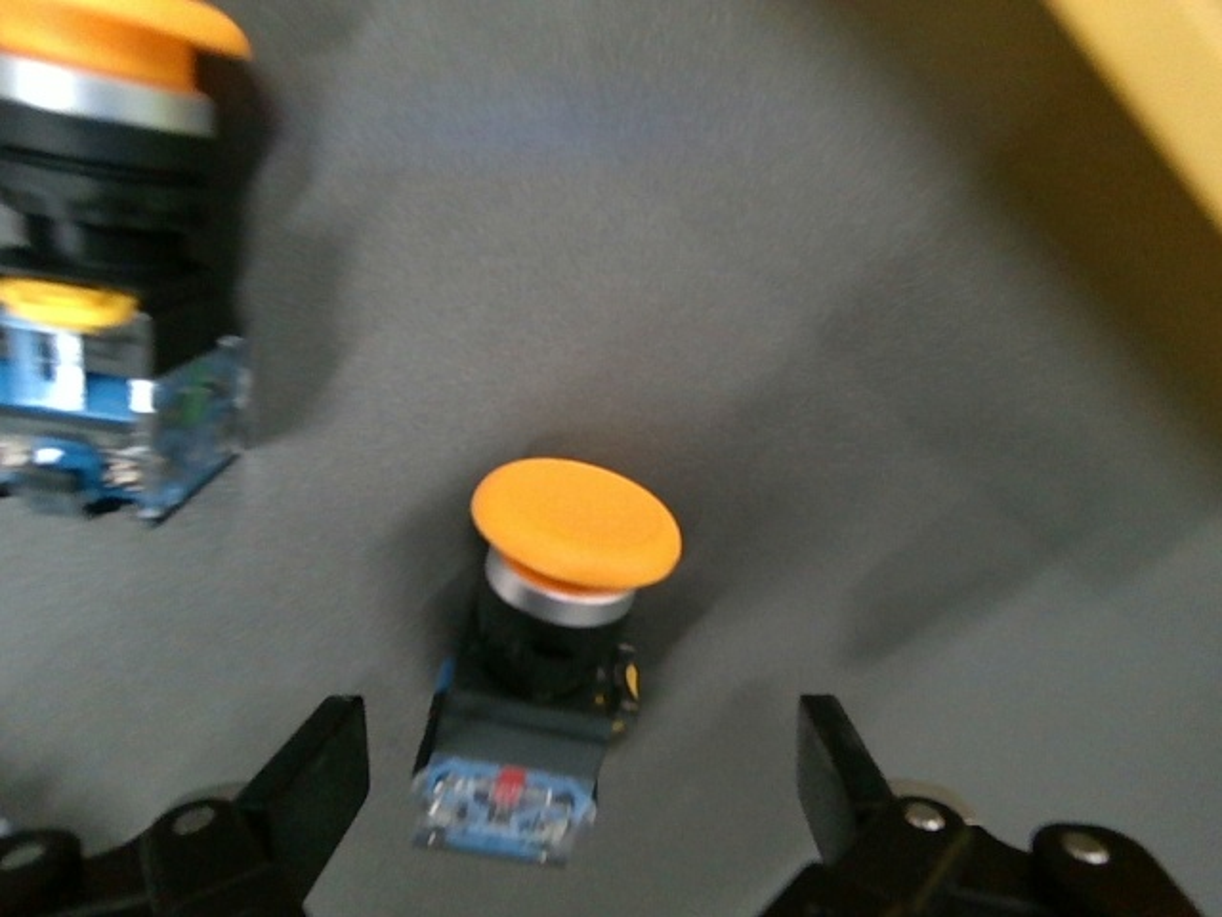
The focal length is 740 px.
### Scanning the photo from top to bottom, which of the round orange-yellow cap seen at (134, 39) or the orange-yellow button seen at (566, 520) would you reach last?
The orange-yellow button.

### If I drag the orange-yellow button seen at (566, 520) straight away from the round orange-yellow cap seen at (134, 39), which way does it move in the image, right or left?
Right.

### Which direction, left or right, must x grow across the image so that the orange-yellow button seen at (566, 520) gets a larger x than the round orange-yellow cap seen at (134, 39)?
Right.

